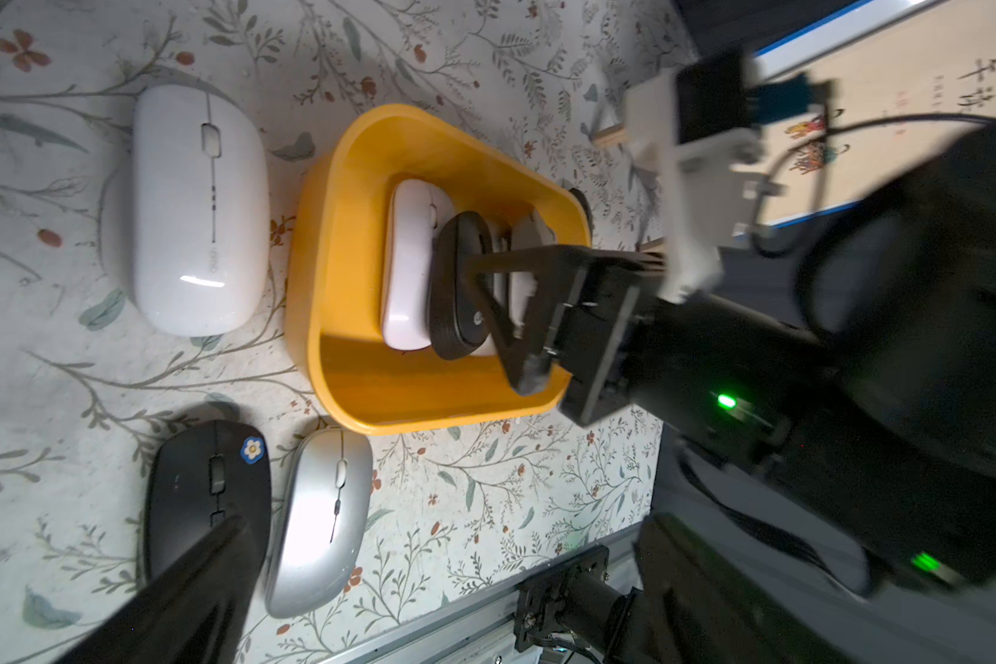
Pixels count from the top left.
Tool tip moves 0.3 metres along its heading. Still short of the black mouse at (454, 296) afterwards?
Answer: No
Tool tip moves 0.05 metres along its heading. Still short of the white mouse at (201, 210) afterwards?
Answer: Yes
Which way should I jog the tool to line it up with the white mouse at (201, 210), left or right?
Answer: Left
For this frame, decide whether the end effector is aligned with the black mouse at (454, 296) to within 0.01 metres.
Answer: No
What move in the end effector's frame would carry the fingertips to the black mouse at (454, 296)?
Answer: Right: 0.008 metres, then down: 0.023 metres, then forward: 0.171 metres
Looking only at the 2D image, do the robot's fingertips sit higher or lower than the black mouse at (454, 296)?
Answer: Lower
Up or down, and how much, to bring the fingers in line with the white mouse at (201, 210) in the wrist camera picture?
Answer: Up: 0.043 metres
